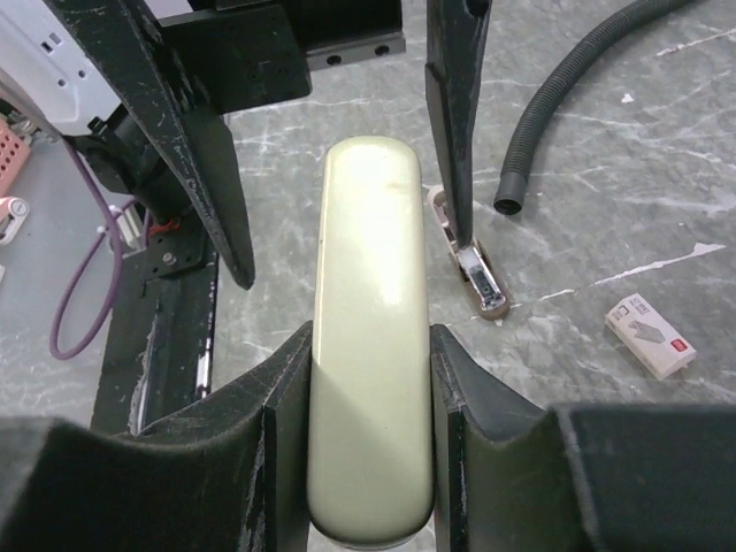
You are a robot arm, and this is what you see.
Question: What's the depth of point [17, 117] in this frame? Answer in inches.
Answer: That's 31.2 inches.

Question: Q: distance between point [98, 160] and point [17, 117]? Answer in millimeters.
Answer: Straight line: 449 millimeters.

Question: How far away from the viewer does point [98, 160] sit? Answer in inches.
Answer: 18.7 inches from the camera.

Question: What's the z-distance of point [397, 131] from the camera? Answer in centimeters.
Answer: Roughly 54.2 centimeters from the viewpoint.

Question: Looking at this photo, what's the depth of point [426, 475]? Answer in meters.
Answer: Around 0.104 meters.

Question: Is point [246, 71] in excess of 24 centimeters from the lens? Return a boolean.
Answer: false

